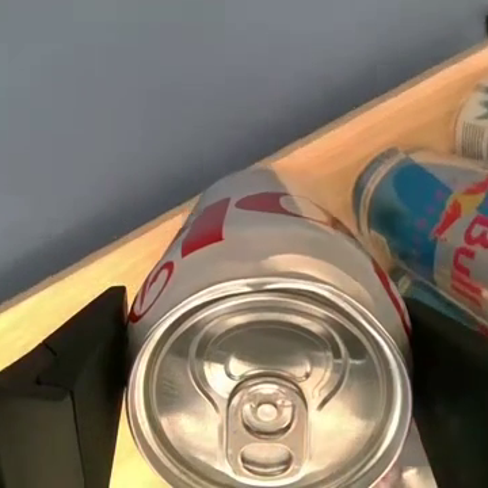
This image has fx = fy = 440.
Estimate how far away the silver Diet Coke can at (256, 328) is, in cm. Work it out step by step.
Actual size ≈ 5.4 cm
Edges: (130, 328), (407, 328)
Size in the image = 407 - 130 = 277 px
Distance from the camera = focal length · actual size / size in the image = 440 · 5.4 / 277 = 8.6 cm
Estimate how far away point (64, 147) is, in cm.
21.9
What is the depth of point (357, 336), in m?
0.083
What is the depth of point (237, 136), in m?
0.245
